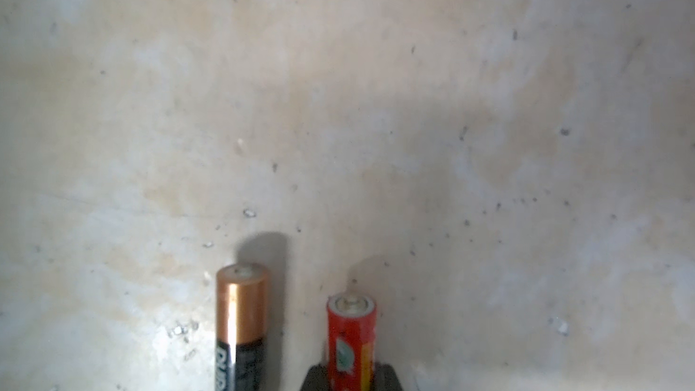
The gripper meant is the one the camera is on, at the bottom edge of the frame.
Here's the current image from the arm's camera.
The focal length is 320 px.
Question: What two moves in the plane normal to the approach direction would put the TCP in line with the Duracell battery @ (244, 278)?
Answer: left by 2.8 cm and up by 3.6 cm

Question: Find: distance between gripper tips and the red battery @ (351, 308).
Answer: 3.0 cm

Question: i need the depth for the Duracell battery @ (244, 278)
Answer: 8.1 cm

